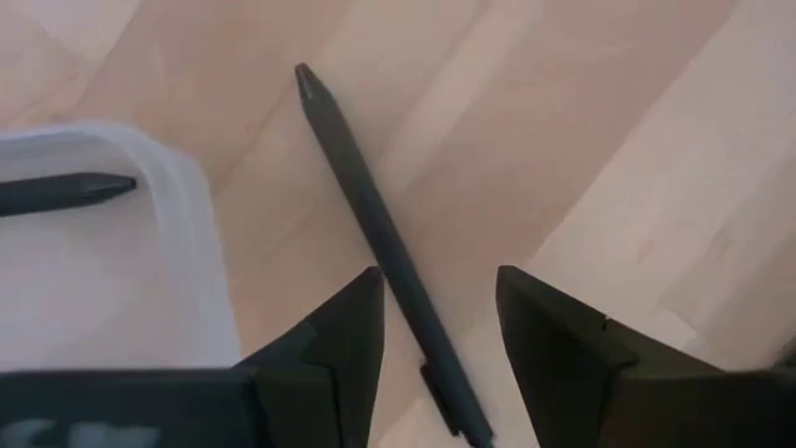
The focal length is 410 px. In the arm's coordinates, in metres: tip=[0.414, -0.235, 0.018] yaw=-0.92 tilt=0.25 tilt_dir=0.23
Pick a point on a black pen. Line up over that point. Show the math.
Black pen: pixel (373, 237)
Where the gripper would land: (423, 272)
Gap right in the image: about -0.016 m
Gap up in the image: about 0.012 m
Image right, in the arm's axes = (cos(yaw), sin(yaw)) = (cos(-0.92), sin(-0.92)) = (0.606, -0.796)
Image up, in the arm's axes = (-sin(yaw), cos(yaw)) = (0.796, 0.606)
Move = gap right * image right + gap up * image up = -0.016 * (0.606, -0.796) + 0.012 * (0.796, 0.606) = (0.000, 0.020) m
Target = tip + move = (0.414, -0.235) + (0.000, 0.020) = (0.414, -0.215) m
Distance to move = sqrt(0.000^2 + 0.020^2) = 0.02000 m
Lined up before moving (within 0.02 m)? 0.02000 >= 0.02, so no
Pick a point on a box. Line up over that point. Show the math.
Box: pixel (112, 237)
Where the gripper would land: (423, 272)
Gap right in the image: about -0.092 m
Gap up in the image: about 0.013 m
Image right, in the arm's axes = (cos(yaw), sin(yaw)) = (cos(-0.92), sin(-0.92)) = (0.606, -0.796)
Image up, in the arm's axes = (-sin(yaw), cos(yaw)) = (0.796, 0.606)
Move = gap right * image right + gap up * image up = -0.092 * (0.606, -0.796) + 0.013 * (0.796, 0.606) = (-0.045, 0.081) m
Target = tip + move = (0.414, -0.235) + (-0.045, 0.081) = (0.369, -0.154) m
Distance to move = sqrt((-0.045)^2 + 0.081^2) = 0.093 m
Lined up before moving (within 0.02 m)? 0.093 >= 0.02, so no
